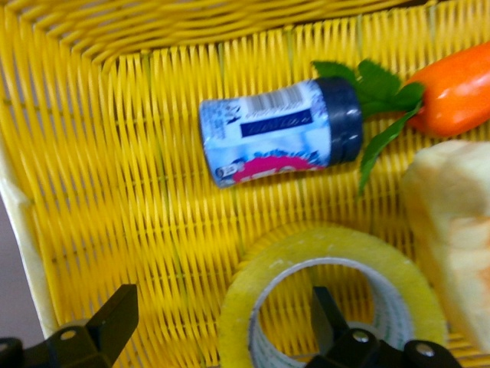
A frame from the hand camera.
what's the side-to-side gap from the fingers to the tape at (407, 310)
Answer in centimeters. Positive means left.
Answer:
-9.0
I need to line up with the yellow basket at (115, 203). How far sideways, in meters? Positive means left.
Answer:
0.072
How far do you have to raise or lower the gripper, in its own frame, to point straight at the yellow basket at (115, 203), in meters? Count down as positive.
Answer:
-0.045
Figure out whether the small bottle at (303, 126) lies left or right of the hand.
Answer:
right
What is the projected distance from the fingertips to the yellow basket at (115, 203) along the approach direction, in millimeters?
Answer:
29
